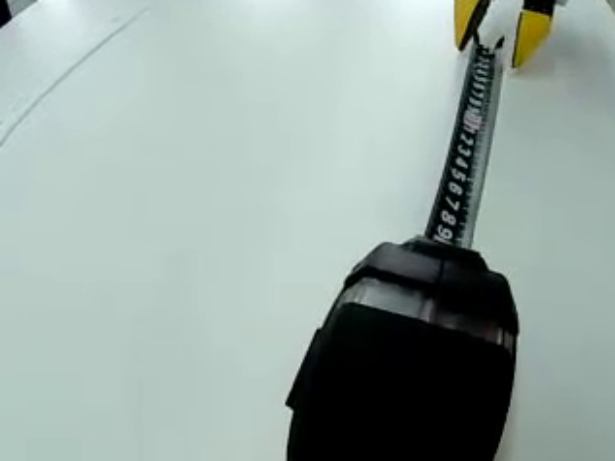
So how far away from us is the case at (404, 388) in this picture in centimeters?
The case at (404, 388) is at a depth of 6.5 centimetres.

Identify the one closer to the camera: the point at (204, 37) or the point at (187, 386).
Measured from the camera, the closer of the point at (204, 37) and the point at (187, 386) is the point at (187, 386).

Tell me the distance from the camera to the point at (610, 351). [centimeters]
The point at (610, 351) appears at a camera distance of 15.1 centimetres.

